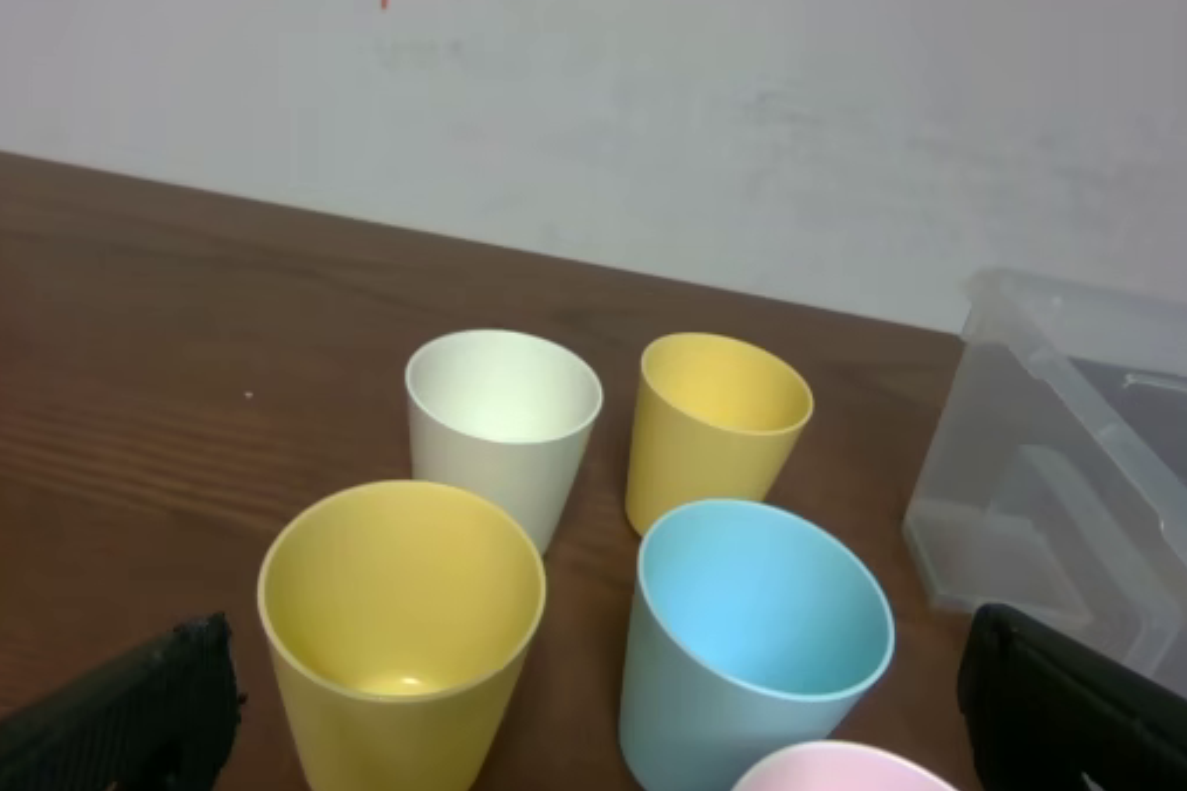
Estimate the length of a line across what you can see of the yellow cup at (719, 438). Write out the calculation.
Actual size ≈ 6.7 cm
Edges: (633, 428), (793, 448)
Apparent size = sqrt((793 - 633)^2 + (448 - 428)^2) = 161 px
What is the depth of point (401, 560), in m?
0.247
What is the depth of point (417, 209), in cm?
59.0
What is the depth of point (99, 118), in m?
0.580
